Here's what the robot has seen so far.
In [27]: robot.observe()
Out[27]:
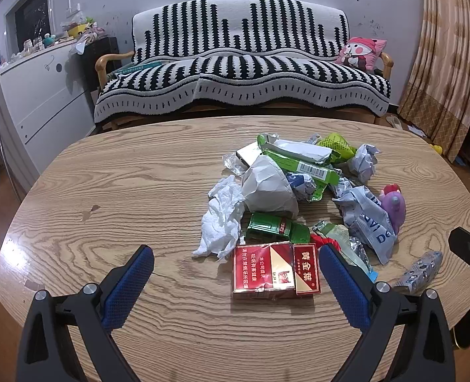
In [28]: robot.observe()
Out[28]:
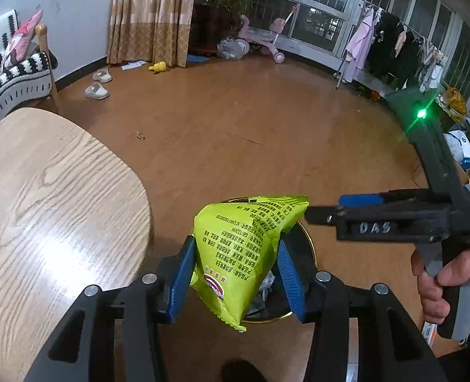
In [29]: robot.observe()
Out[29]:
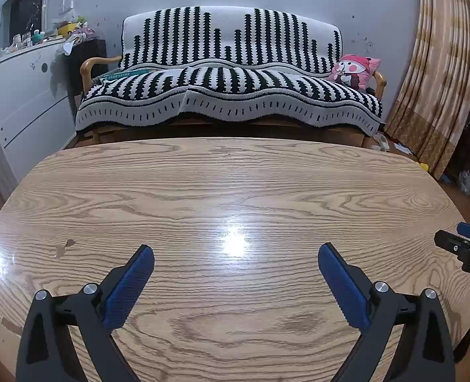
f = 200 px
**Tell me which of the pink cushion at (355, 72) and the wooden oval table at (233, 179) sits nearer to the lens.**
the wooden oval table

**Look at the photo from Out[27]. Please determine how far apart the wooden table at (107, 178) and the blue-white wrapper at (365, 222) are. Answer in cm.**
42.9 centimeters

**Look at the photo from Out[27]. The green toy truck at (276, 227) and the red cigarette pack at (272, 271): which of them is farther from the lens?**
the green toy truck

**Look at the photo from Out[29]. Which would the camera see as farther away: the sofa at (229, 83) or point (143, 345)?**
the sofa at (229, 83)

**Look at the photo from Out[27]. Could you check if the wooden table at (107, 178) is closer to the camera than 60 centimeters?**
yes

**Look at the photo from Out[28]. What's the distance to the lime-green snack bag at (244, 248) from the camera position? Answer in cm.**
9.4 centimeters

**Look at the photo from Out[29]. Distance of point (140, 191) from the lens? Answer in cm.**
30.4 centimeters

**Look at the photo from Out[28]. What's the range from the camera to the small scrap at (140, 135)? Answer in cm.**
85.1 centimeters

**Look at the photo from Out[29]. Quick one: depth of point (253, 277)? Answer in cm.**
21.5 centimeters

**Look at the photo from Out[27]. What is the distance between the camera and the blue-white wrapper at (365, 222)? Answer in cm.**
20.1 centimeters

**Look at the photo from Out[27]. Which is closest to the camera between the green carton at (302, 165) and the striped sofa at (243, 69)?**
the green carton

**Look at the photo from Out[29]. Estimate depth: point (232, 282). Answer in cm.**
20.9 centimeters

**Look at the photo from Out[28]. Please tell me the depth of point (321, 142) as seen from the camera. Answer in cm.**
109.2 centimeters

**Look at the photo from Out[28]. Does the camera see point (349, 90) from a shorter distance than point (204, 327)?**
no

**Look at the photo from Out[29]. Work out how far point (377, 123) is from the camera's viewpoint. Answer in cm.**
91.0 centimeters

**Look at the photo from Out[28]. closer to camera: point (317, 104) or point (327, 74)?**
point (317, 104)

